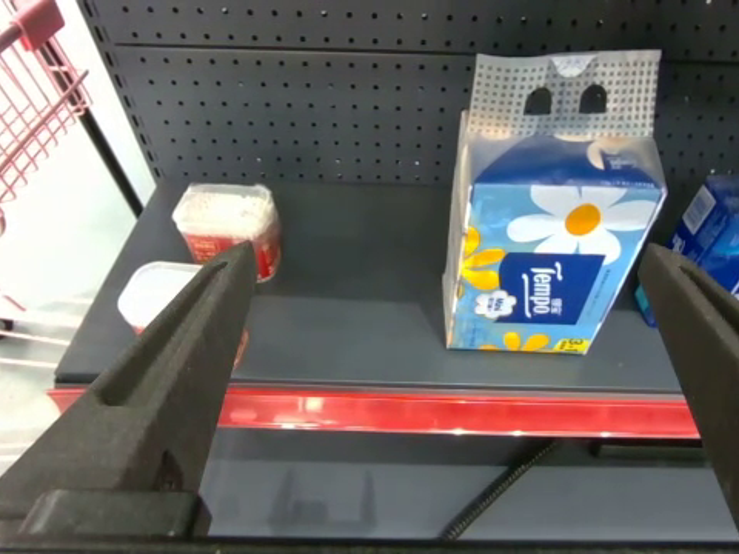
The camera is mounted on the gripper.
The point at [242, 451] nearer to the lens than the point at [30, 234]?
yes
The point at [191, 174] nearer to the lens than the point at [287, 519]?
yes
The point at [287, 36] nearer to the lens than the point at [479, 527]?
yes
